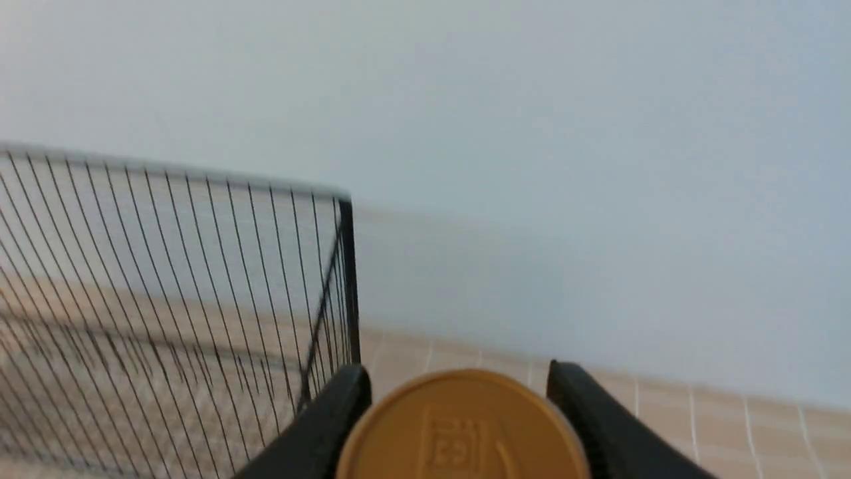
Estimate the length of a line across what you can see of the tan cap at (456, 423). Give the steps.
Real span ≈ 2.8 cm
Opposite edges: (356, 423), (570, 423)
Span in pixels = 570 − 356 = 214 px
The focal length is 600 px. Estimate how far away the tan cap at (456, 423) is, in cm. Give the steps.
Distance from the camera = focal length × real span / span in pixels = 600 × 2.8 / 214 = 7.9 cm
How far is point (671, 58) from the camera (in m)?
0.380
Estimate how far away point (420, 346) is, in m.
0.583
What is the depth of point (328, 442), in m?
0.086
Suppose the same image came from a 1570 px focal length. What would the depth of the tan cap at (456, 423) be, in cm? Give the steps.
Distance from the camera = focal length × real span / span in pixels = 1570 × 2.8 / 214 = 20.5 cm
